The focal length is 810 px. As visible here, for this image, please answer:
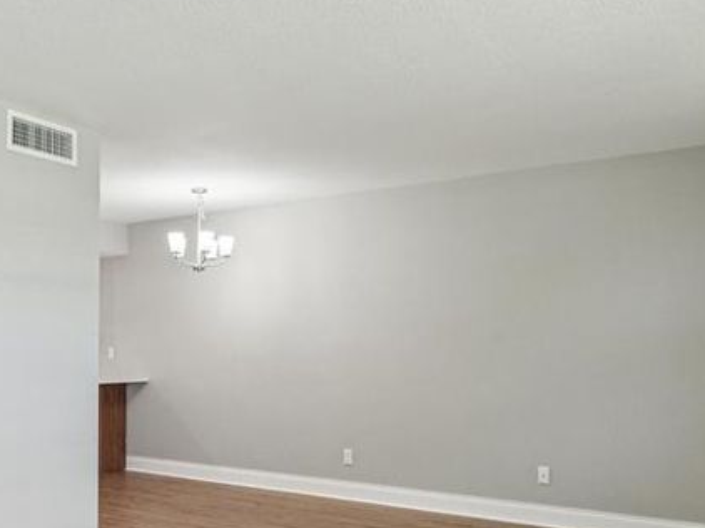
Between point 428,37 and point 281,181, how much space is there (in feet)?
9.17

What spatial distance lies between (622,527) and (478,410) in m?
1.17

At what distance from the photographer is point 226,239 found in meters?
6.16

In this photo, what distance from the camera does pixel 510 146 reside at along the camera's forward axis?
535cm

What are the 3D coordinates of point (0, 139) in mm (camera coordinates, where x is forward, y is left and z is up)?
(3892, 1759, 627)

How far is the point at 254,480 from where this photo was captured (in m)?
6.85

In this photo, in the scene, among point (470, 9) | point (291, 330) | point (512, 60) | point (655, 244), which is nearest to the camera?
point (470, 9)

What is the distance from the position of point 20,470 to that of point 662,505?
3.95 m

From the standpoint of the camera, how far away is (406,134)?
4.94m

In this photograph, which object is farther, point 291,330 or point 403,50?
point 291,330

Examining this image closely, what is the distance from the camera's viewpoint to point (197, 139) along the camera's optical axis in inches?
189

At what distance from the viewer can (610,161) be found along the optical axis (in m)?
5.82

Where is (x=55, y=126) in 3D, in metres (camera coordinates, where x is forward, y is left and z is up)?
(4.23, 1.59, 0.74)

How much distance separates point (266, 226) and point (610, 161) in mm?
2700

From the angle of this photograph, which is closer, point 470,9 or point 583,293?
point 470,9

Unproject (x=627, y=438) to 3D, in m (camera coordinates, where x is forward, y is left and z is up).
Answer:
(5.56, -1.72, -1.14)

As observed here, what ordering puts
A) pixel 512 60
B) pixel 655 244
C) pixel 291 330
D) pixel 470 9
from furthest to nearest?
pixel 291 330 > pixel 655 244 > pixel 512 60 > pixel 470 9

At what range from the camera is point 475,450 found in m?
6.02

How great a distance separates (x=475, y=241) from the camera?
618 cm

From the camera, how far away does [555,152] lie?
5.59 m

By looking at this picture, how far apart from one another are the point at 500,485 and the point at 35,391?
341cm

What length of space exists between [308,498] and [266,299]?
67.1 inches
